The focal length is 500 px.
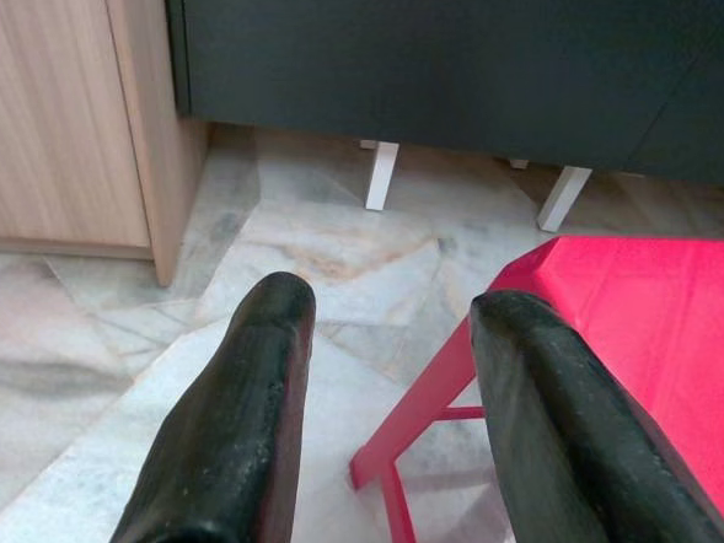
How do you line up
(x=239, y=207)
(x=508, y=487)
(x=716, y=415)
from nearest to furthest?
(x=508, y=487)
(x=716, y=415)
(x=239, y=207)

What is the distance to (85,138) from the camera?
0.62 meters

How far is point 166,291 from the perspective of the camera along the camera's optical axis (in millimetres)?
823

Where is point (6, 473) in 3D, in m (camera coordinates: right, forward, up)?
(-0.431, 0.593, -0.245)

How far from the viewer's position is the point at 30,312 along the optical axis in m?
0.75

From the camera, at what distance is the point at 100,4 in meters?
0.51

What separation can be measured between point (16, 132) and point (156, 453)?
702 mm

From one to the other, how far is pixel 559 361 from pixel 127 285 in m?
0.85

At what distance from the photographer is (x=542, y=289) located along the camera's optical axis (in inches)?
13.01

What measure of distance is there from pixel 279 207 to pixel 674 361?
0.83 meters

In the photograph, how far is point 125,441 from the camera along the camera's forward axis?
0.65 meters

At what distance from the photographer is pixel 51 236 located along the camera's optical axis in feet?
2.38

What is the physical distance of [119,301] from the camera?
2.597 feet

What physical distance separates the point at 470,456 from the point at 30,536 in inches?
22.01

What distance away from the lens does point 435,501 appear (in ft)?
2.20

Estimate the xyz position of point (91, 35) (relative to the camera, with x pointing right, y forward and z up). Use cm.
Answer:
(-29.1, 53.1, 25.5)

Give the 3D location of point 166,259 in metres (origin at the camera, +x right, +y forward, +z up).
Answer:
(-0.312, 0.790, 0.018)

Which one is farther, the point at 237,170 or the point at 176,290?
the point at 237,170

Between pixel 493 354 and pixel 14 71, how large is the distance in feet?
2.18

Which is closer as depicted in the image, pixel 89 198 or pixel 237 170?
pixel 89 198

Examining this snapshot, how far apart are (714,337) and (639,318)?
1.93 inches

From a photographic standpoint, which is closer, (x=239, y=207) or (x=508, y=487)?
(x=508, y=487)

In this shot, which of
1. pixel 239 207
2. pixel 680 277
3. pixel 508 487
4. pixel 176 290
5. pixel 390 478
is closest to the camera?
pixel 508 487
